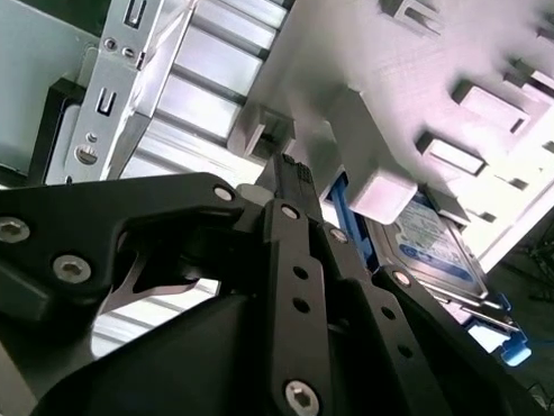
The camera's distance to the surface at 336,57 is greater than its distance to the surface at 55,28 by 16.1 cm.
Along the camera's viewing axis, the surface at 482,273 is 31.4 cm out.
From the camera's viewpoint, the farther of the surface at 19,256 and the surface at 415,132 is the surface at 415,132.
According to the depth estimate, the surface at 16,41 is 17.3 cm from the camera.
